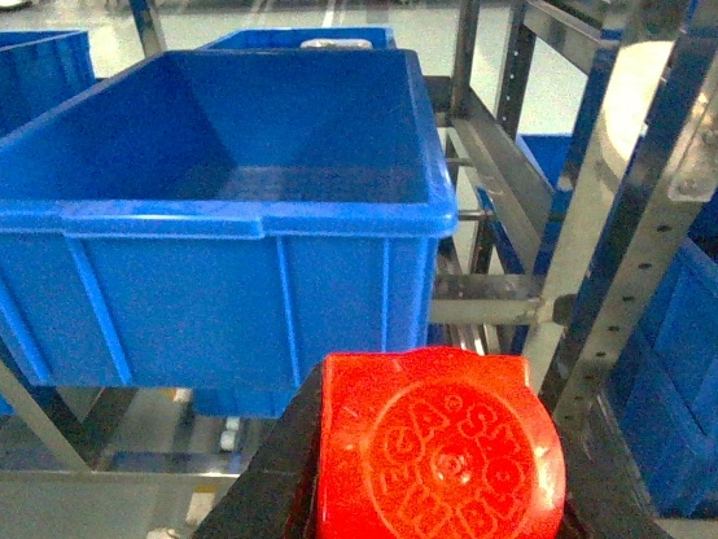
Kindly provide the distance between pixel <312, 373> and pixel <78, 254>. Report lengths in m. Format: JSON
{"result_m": 0.288}
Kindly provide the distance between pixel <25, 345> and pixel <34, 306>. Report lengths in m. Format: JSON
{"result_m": 0.038}
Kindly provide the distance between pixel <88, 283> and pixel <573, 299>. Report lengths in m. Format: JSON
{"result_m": 0.425}
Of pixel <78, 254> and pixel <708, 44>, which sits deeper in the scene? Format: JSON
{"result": "pixel <708, 44>"}
